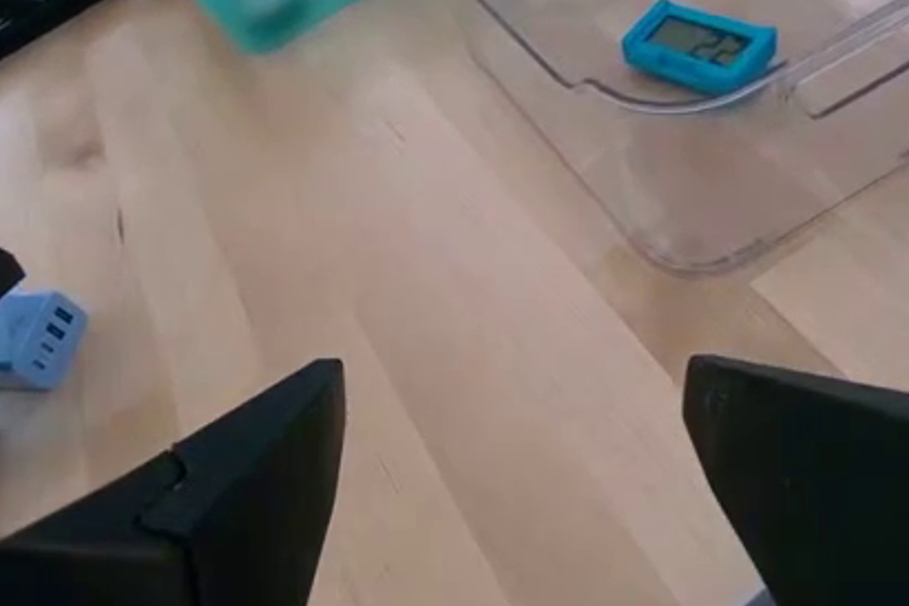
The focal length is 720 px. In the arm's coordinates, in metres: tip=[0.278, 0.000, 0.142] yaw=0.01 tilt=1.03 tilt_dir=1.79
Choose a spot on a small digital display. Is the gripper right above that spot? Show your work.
Small digital display: at (688, 38)
Where the gripper would land: (651, 603)
Gap right in the picture ~ 0.057 m
Gap up in the picture ~ 0.244 m
Picture right, in the arm's axes = (cos(yaw), sin(yaw)) = (cos(0.01), sin(0.01)) = (1.000, 0.010)
Picture up, in the arm's axes = (-sin(yaw), cos(yaw)) = (-0.010, 1.000)
Move = gap right * picture right + gap up * picture up = 0.057 * (1.000, 0.010) + 0.244 * (-0.010, 1.000) = (0.055, 0.245) m
Target = tip + move = (0.278, 0.000) + (0.055, 0.245) = (0.333, 0.245) m
Length of the move = sqrt(0.055**2 + 0.245**2) = 0.251 m
Lined up (within 0.02 m)? 0.251 >= 0.02, so no
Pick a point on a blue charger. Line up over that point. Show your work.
Blue charger: at (21, 341)
Where the gripper would land: (651, 603)
Gap right in the picture ~ -0.280 m
Gap up in the picture ~ 0.128 m
Picture right, in the arm's axes = (cos(yaw), sin(yaw)) = (cos(0.01), sin(0.01)) = (1.000, 0.010)
Picture up, in the arm's axes = (-sin(yaw), cos(yaw)) = (-0.010, 1.000)
Move = gap right * picture right + gap up * picture up = -0.280 * (1.000, 0.010) + 0.128 * (-0.010, 1.000) = (-0.281, 0.125) m
Target = tip + move = (0.278, 0.000) + (-0.281, 0.125) = (-0.003, 0.125) m
Length of the move = sqrt((-0.281)**2 + 0.125**2) = 0.308 m
Lined up before the move (within 0.02 m)? 0.308 >= 0.02, so no
